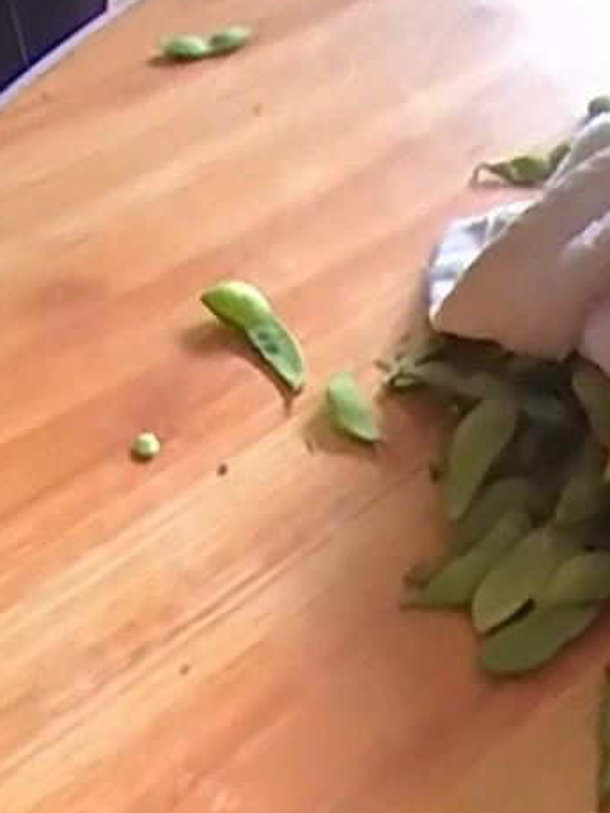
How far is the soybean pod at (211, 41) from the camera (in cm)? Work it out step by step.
Endpoints: (160, 51), (250, 37)
Actual span ~ 3.7 cm
Span in the image = sqrt((250 - 160)**2 + (51 - 37)**2) = 91 px
Focal length ~ 1250 px
Distance from the camera = focal length * actual span / span in the image = 1250 * 3.7 / 91 = 50.8 cm
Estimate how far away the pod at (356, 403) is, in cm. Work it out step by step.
Endpoints: (330, 378), (374, 443)
Actual span ~ 2.3 cm
Span in the image = sqrt((374 - 330)**2 + (443 - 378)**2) = 78 px
Distance from the camera = focal length * actual span / span in the image = 1250 * 2.3 / 78 = 36.9 cm
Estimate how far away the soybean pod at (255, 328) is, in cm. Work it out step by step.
Endpoints: (208, 287), (304, 383)
Actual span ~ 4.2 cm
Span in the image = sqrt((304 - 208)**2 + (383 - 287)**2) = 136 px
Distance from the camera = focal length * actual span / span in the image = 1250 * 4.2 / 136 = 38.6 cm
